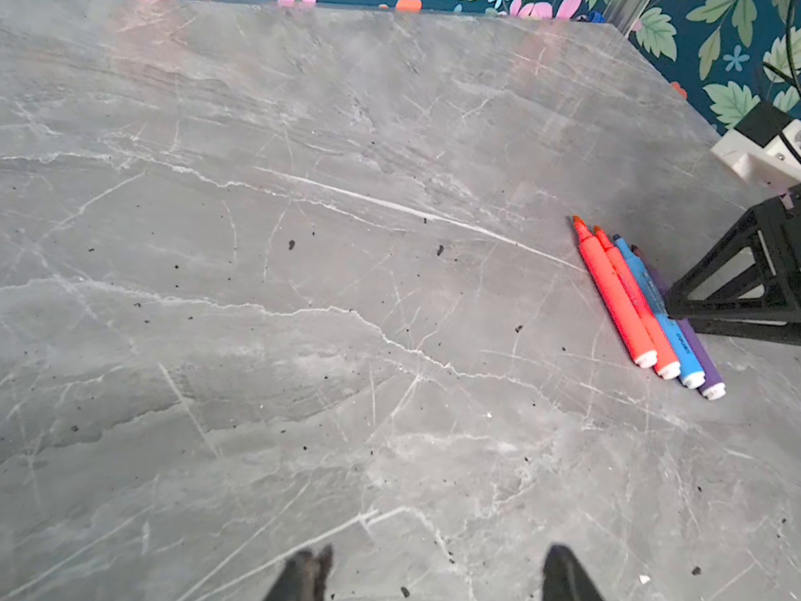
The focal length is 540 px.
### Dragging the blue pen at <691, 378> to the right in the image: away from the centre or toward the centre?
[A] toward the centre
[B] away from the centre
B

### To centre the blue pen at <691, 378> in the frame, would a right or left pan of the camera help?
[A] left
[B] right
B

